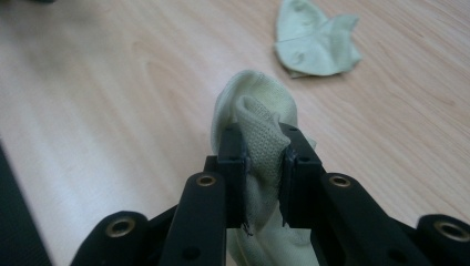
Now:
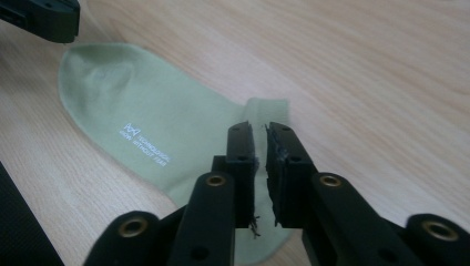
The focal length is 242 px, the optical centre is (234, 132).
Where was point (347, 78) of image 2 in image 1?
[393, 207]
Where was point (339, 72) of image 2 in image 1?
[386, 200]
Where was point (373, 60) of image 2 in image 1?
[416, 191]
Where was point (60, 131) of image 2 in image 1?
hidden
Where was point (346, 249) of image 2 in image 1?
on the gripper
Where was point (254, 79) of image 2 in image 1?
hidden
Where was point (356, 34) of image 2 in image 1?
[403, 159]
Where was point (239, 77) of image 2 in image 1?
hidden
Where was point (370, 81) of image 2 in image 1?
[413, 215]
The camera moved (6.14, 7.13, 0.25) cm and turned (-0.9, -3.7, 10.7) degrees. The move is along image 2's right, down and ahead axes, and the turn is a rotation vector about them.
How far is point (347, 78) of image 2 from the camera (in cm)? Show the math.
Same point in image 1: (393, 207)
Lens distortion: small
With the camera's turn undone = (393, 207) rotated by (0.9, 3.7, -10.7) degrees = (427, 173)
Shift in y = 173 - 78 = 95 px
Pixels from centre = 173 - 132 = 41 px
Depth = (focal length · move down - pixels from centre · move ahead) / shift = (242 · 7.13 - 41 · 0.25) / 95 = (1725.46 - 10.25) / 95 = 1715.21 / 95 = 18.1 cm
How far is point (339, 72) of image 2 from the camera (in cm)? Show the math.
Same point in image 1: (386, 200)
Lens distortion: small
With the camera's turn undone = (386, 200) rotated by (0.9, 3.7, -10.7) degrees = (418, 167)
Shift in y = 167 - 72 = 95 px
Pixels from centre = 167 - 132 = 35 px
Depth = (focal length · move down - pixels from centre · move ahead) / shift = (242 · 7.13 - 35 · 0.25) / 95 = (1725.46 - 8.75) / 95 = 1716.71 / 95 = 18.1 cm
